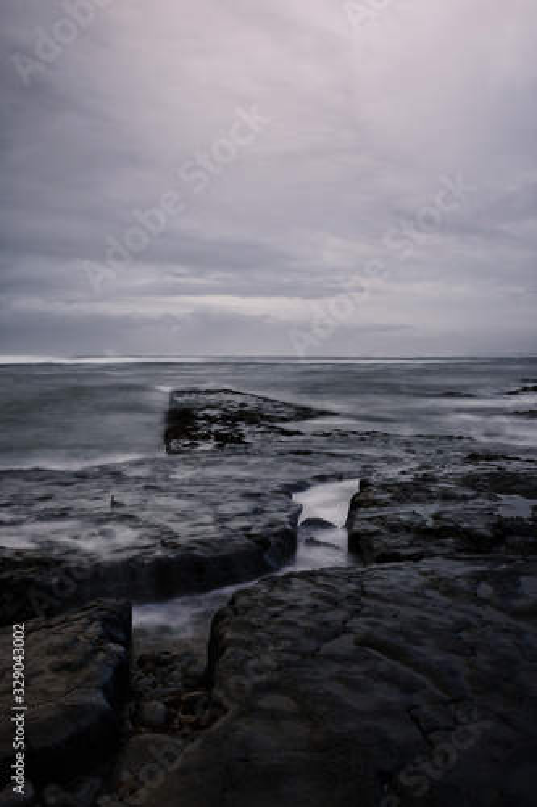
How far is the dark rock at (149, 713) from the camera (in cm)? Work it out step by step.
Endpoints: (134, 715), (169, 715)
True size ~ 18.4 cm
Size in pixels = 169 - 134 = 35 px
Focal length ~ 500 px
Distance = focal length * true size / size in pixels = 500 * 18.4 / 35 = 262.9 cm
